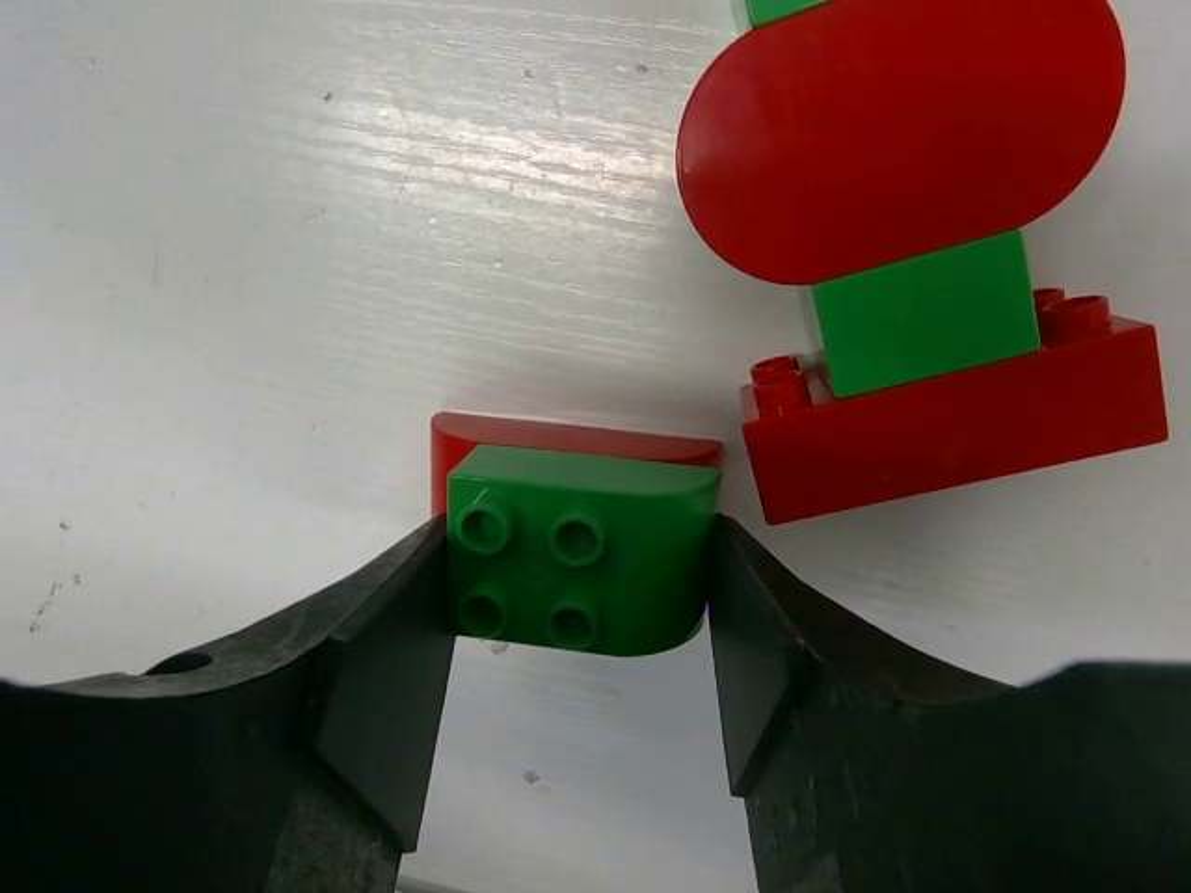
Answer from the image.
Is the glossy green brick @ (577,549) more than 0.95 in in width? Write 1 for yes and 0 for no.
1
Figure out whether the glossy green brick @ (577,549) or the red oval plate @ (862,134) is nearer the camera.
red oval plate
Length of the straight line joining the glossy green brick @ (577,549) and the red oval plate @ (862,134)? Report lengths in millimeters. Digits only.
79
